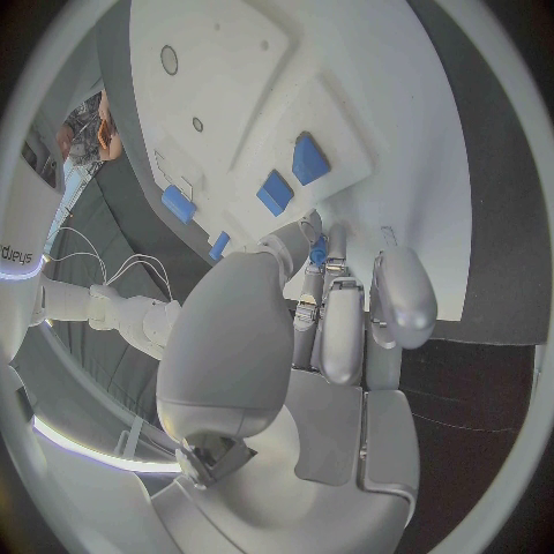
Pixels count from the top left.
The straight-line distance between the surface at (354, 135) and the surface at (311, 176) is 3 cm.
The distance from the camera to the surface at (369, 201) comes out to 9 cm.
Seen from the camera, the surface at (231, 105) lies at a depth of 8 cm.
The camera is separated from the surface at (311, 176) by 8 cm.
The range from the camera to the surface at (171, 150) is 14 cm.
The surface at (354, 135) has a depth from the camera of 6 cm.
